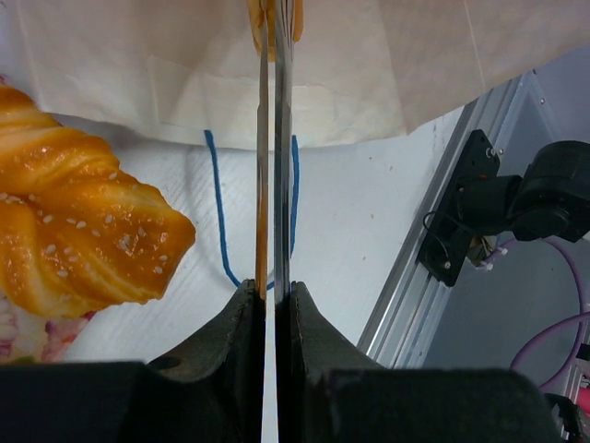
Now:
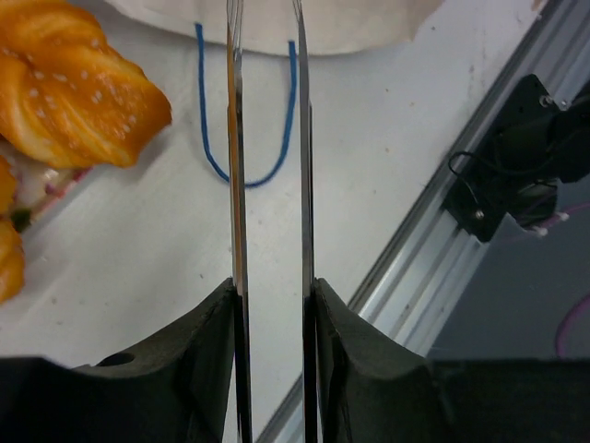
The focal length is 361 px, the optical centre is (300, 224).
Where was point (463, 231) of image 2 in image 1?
[433, 278]
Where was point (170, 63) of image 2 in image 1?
[170, 160]
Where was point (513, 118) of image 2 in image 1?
[467, 171]
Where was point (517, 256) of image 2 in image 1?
[472, 291]
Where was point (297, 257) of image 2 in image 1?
hidden
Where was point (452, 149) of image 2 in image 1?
[422, 205]
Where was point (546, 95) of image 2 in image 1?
[490, 148]
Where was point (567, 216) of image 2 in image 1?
[506, 251]
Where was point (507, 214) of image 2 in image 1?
[465, 258]
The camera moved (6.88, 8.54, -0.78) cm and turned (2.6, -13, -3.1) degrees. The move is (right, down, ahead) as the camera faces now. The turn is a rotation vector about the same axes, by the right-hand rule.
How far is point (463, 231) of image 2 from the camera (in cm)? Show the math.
Match in image 1: (433, 278)
Lens distortion: small
Corrected for the turn = (433, 278) rotated by (-2.6, 13, 3.1) degrees = (534, 313)
Parallax in y = 313 - 231 = 82 px
Pixels from centre = 313 - 224 = 89 px
Depth = (focal length * move down - pixels from centre * move ahead) / parallax = (361 * 8.54 - 89 * (-0.78)) / 82 = (3082.94 - (-69.42)) / 82 = 3152.36 / 82 = 38.4 cm
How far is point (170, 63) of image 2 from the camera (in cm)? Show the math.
Match in image 1: (170, 160)
Lens distortion: small
Corrected for the turn = (170, 160) rotated by (-2.6, 13, 3.1) degrees = (260, 175)
Parallax in y = 175 - 63 = 112 px
Pixels from centre = 175 - 224 = -49 px
Depth = (focal length * move down - pixels from centre * move ahead) / parallax = (361 * 8.54 - (-49) * (-0.78)) / 112 = (3082.94 - 38.22) / 112 = 3044.72 / 112 = 27.2 cm
